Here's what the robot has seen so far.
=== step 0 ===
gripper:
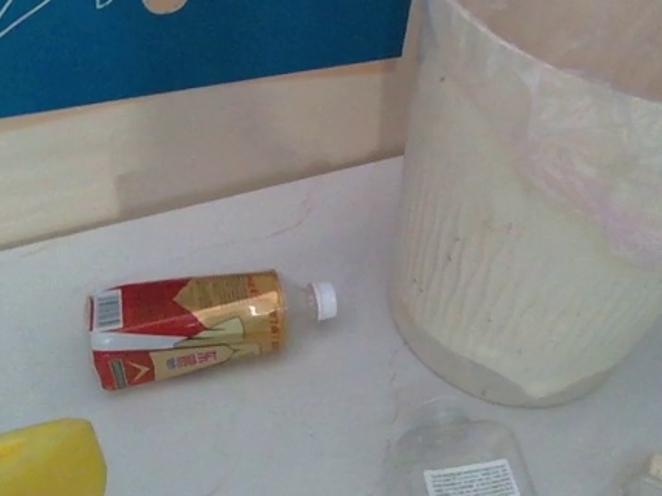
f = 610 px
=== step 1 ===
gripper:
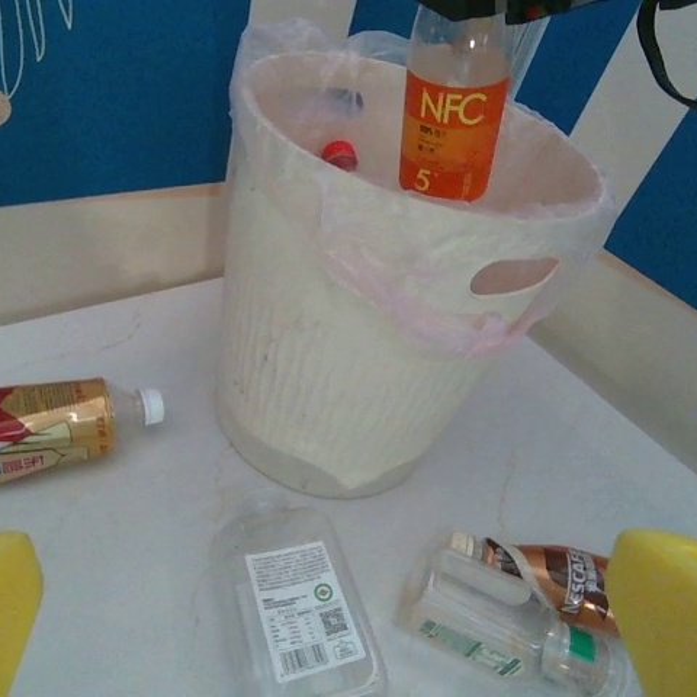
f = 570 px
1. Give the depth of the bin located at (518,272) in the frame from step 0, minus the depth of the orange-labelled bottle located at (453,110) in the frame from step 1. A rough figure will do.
79 mm
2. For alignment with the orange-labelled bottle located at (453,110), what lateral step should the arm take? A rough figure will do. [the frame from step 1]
70 mm right
